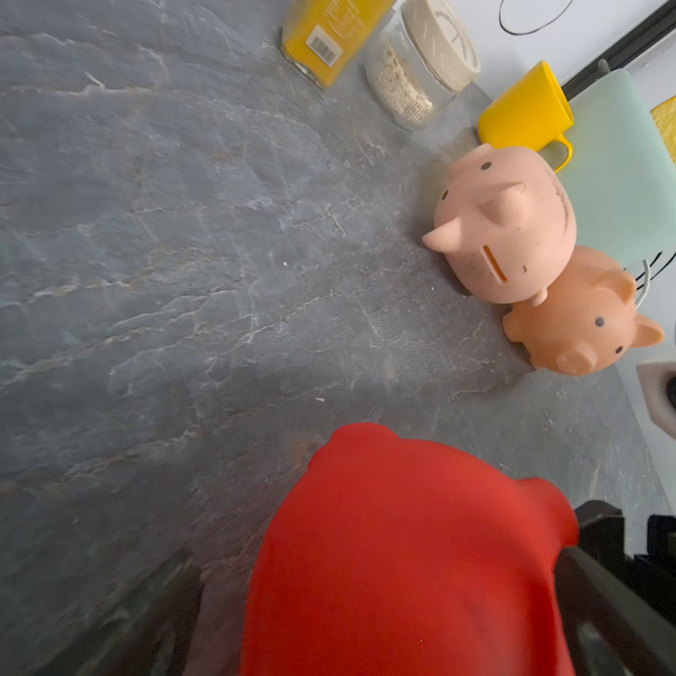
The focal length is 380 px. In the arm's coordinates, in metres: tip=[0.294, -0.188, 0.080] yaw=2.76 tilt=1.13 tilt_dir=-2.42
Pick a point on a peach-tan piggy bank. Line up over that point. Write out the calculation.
Peach-tan piggy bank: at (587, 325)
Where the gripper would land: (239, 554)
Error right in the image ≈ 0.243 m
Error up in the image ≈ 0.155 m
Image right, in the arm's axes = (cos(yaw), sin(yaw)) = (cos(2.76), sin(2.76)) = (-0.928, 0.372)
Image up, in the arm's axes = (-sin(yaw), cos(yaw)) = (-0.372, -0.928)
Move = error right · image right + error up · image up = 0.243 · (-0.928, 0.372) + 0.155 · (-0.372, -0.928) = (-0.283, -0.053) m
Target = tip + move = (0.294, -0.188) + (-0.283, -0.053) = (0.011, -0.241) m
Distance to move = √((-0.283)² + (-0.053)²) = 0.288 m
Lined up to begin with (within 0.02 m)? 0.288 ≥ 0.02, so no
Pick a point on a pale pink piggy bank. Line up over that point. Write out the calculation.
Pale pink piggy bank: at (505, 217)
Where the gripper would land: (239, 554)
Error right in the image ≈ 0.126 m
Error up in the image ≈ 0.192 m
Image right, in the arm's axes = (cos(yaw), sin(yaw)) = (cos(2.76), sin(2.76)) = (-0.928, 0.372)
Image up, in the arm's axes = (-sin(yaw), cos(yaw)) = (-0.372, -0.928)
Move = error right · image right + error up · image up = 0.126 · (-0.928, 0.372) + 0.192 · (-0.372, -0.928) = (-0.188, -0.131) m
Target = tip + move = (0.294, -0.188) + (-0.188, -0.131) = (0.106, -0.319) m
Distance to move = √((-0.188)² + (-0.131)²) = 0.229 m
Lined up to begin with (within 0.02 m)? 0.229 ≥ 0.02, so no
